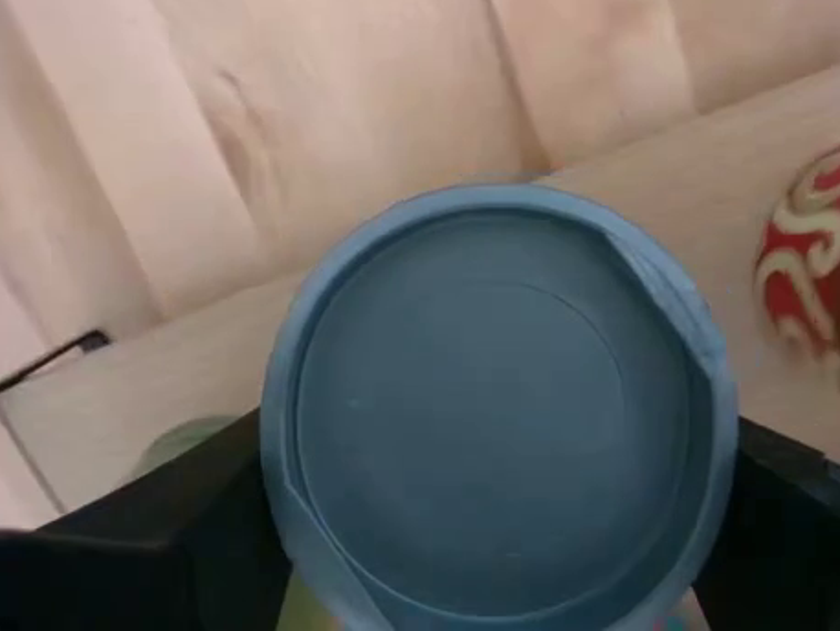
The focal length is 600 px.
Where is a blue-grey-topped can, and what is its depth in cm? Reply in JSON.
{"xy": [499, 408], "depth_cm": 9.1}
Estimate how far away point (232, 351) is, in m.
0.159
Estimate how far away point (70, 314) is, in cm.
20.6
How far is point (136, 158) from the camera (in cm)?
18.8
